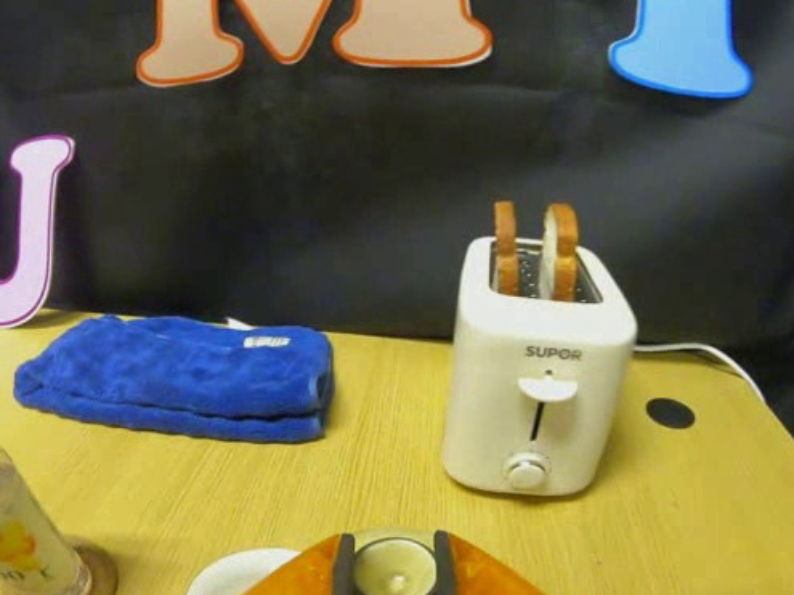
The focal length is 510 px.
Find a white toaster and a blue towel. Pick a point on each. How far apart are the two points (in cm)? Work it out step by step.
White toaster: pixel (544, 350), depth ≈ 31.8 cm
Blue towel: pixel (166, 374), depth ≈ 48.5 cm
Offset in the image plane ≈ 33.2 cm
Depth offset = 48.5 - 31.8 = 16.7 cm
Straight-line distance = √(offset in the image plane² + depth offset²) = √(33.2² + 16.7²) = 37.2 cm
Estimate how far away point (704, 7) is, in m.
0.373
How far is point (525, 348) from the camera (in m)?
0.321
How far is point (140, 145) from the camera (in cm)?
54.1
